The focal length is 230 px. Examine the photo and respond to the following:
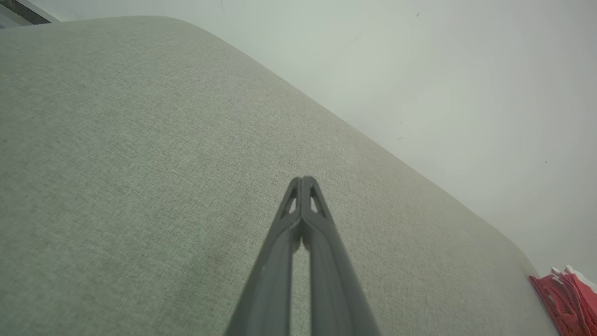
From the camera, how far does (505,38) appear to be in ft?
1.60

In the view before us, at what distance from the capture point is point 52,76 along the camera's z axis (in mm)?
185

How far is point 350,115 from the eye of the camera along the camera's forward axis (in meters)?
0.65

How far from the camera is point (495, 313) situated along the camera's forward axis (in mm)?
290

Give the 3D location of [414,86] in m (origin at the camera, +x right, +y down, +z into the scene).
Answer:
(0.297, -0.237, 0.578)

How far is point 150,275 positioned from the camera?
0.14 meters

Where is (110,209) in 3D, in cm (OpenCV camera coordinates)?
(-12.7, 2.1, 14.8)

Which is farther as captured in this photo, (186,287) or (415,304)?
(415,304)

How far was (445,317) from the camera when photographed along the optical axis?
0.24 metres

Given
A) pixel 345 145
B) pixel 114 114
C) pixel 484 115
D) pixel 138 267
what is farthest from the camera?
pixel 484 115

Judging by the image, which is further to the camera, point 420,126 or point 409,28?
point 420,126

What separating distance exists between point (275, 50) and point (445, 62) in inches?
16.57

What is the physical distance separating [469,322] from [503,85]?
0.58 m

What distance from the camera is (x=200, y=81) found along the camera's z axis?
0.28 meters

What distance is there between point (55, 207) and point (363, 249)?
0.809 ft

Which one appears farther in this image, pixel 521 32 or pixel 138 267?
pixel 521 32

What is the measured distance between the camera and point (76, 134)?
165 millimetres

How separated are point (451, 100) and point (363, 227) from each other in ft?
1.74

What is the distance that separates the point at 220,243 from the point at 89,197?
9.2cm

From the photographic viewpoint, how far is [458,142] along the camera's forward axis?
63.7 centimetres

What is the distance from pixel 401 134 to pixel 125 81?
63.9cm

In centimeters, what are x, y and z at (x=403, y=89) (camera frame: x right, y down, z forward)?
(27.1, -23.1, 58.7)

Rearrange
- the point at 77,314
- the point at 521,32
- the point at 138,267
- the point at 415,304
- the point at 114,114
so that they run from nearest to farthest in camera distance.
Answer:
1. the point at 77,314
2. the point at 138,267
3. the point at 114,114
4. the point at 415,304
5. the point at 521,32
